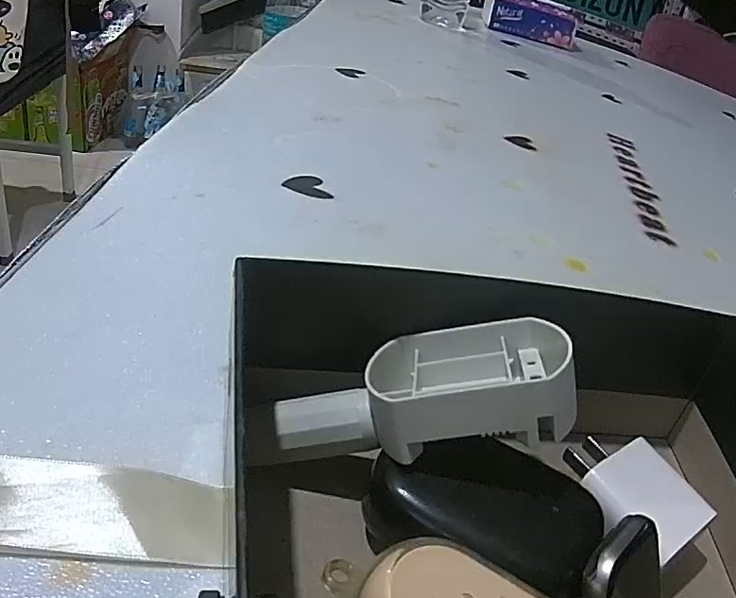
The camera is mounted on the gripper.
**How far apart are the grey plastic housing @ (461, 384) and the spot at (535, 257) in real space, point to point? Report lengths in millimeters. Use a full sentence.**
As the crow flies, the grey plastic housing @ (461, 384) to the spot at (535, 257) is 223 mm.

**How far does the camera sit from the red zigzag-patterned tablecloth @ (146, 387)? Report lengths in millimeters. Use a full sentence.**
I can't answer that: there isn't a red zigzag-patterned tablecloth in the photo.

